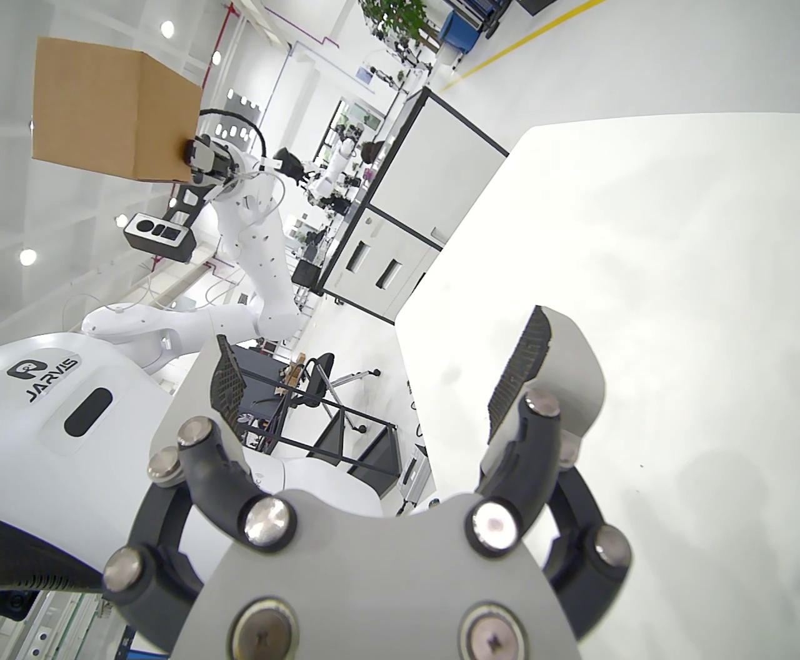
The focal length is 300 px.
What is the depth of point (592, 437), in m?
0.292
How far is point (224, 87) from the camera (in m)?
5.773
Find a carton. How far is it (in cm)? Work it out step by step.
Pixel: (112, 106)
Endpoints: (103, 174), (122, 48)
Span in the image = sqrt((122 - 103)^2 + (174 - 48)^2) = 127 px
True span: about 8.2 cm
Depth = focal length * true span / span in the image = 300 * 8.2 / 127 = 19.4 cm
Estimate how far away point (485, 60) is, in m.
2.909
